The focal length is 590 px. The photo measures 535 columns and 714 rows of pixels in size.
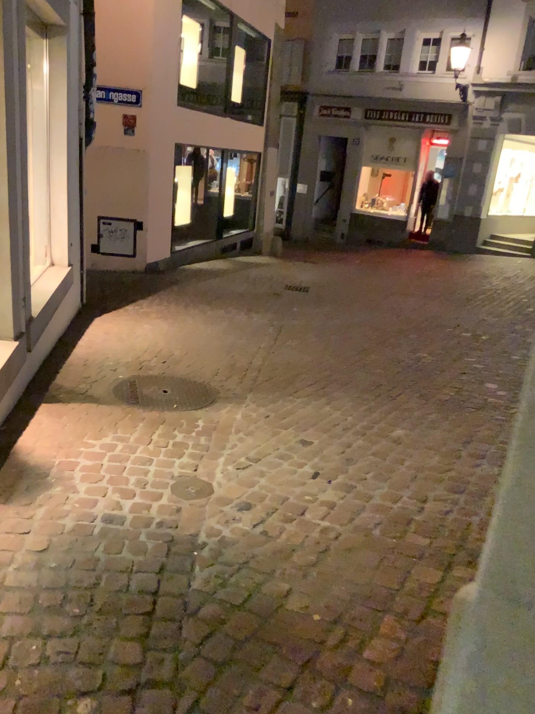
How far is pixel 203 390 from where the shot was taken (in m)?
3.92

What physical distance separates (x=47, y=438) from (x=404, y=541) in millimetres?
1806

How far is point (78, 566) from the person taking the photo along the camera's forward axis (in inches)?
79.6

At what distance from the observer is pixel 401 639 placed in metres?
1.75

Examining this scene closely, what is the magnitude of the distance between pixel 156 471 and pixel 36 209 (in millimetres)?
2890

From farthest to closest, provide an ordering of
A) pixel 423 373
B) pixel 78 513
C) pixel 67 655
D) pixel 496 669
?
pixel 423 373, pixel 78 513, pixel 67 655, pixel 496 669

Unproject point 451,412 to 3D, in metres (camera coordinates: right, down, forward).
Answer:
(1.13, 0.39, 3.60)

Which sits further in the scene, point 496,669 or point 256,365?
point 256,365

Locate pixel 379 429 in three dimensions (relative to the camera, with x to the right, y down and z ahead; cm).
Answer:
(64, 46, 337)

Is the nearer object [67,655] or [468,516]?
[67,655]

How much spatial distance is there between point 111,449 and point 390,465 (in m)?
1.38

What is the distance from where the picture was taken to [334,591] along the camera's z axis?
1.97 meters

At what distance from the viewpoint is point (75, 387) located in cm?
373

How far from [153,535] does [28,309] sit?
1.83 metres

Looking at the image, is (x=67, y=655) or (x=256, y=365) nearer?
(x=67, y=655)

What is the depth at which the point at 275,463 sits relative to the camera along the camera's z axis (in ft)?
9.61

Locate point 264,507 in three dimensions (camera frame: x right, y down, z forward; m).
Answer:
(-0.01, 0.67, 2.51)

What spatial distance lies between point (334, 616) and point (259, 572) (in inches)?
13.2

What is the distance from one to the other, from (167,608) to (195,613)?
0.09 m

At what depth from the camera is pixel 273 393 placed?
3.95 m

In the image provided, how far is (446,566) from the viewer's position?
82.6 inches

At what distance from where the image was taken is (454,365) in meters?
4.61

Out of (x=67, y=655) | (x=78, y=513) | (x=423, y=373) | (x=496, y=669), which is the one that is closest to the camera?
(x=496, y=669)
